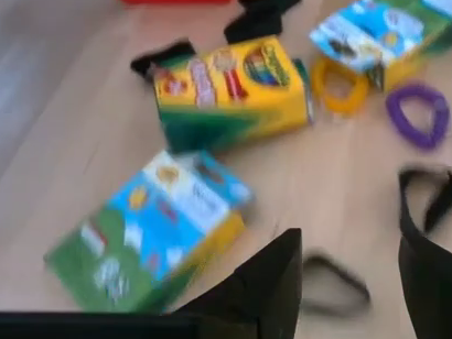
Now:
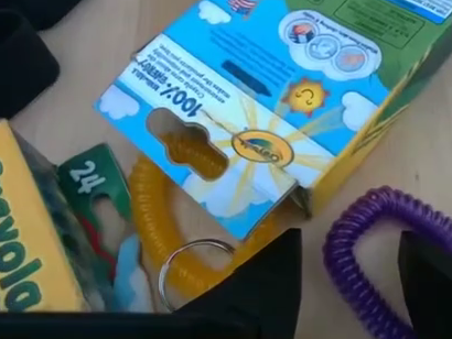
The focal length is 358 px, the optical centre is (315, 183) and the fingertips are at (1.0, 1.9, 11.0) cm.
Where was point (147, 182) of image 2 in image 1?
[319, 67]
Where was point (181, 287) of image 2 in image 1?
[329, 106]
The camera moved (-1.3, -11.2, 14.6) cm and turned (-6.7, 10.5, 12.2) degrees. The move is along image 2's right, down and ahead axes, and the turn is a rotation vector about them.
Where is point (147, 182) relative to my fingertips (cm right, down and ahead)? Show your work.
In image 1: (319, 67)
Lens distortion: small
Without the rotation = (319, 67) rotated by (6.7, -10.5, -12.2) degrees = (221, 25)
Disparity in y = 25 - 182 = -157 px
Pixels from centre = 25 - 183 = -158 px
Depth = (focal length * move down - pixels from centre * move ahead) / disparity = (358 * (-11.2) - (-158) * 14.6) / (-157) = (-4009.6 - (-2306.8)) / (-157) = -1702.8 / (-157) = 10.8 cm
Right of the camera = (x - centre x) * depth / focal length = (147 - 315) * 10.8 / 358 = -5.1 cm
Down from the camera = (y - centre y) * depth / focal length = (182 - 183) * 10.8 / 358 = 0.0 cm
Offset = (right, down, depth) - fingertips = (-5.1, 0.0, 10.8) - (1.0, 1.9, 11.0) = (-6.1, -1.9, -0.2) cm
Would closing now pinch that exact spot? no
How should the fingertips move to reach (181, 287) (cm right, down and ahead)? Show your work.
In image 1: (329, 106)
Lens distortion: small
Without the rotation = (329, 106) rotated by (6.7, -10.5, -12.2) degrees = (241, 65)
Disparity in y = 65 - 287 = -222 px
Pixels from centre = 65 - 183 = -118 px
Depth = (focal length * move down - pixels from centre * move ahead) / disparity = (358 * (-11.2) - (-118) * 14.6) / (-222) = (-4009.6 - (-1722.8)) / (-222) = -2286.8 / (-222) = 10.3 cm
Right of the camera = (x - centre x) * depth / focal length = (181 - 315) * 10.3 / 358 = -3.9 cm
Down from the camera = (y - centre y) * depth / focal length = (287 - 183) * 10.3 / 358 = 3.0 cm
Offset = (right, down, depth) - fingertips = (-3.9, 3.0, 10.3) - (1.0, 1.9, 11.0) = (-4.9, 1.1, -0.7) cm
Would closing now pinch that exact spot? maybe
